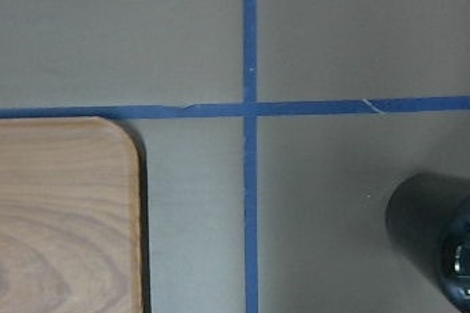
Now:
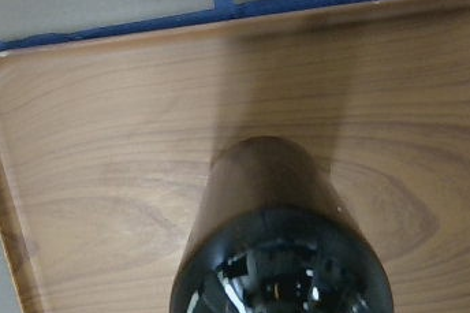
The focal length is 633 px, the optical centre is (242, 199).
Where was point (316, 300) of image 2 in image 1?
out of view
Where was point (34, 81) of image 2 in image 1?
out of view
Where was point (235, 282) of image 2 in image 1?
out of view
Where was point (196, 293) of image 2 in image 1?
out of view
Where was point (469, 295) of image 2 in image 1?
out of view
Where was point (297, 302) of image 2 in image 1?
out of view
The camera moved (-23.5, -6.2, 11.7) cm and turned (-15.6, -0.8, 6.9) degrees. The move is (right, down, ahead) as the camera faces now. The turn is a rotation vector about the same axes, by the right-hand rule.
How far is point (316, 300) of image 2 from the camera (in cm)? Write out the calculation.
Same point in image 1: out of view, so can't triangulate
Depth by eye ≈ 18.5 cm
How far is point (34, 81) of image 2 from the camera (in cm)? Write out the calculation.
Same point in image 1: out of view, so can't triangulate
Depth by eye ≈ 33.9 cm
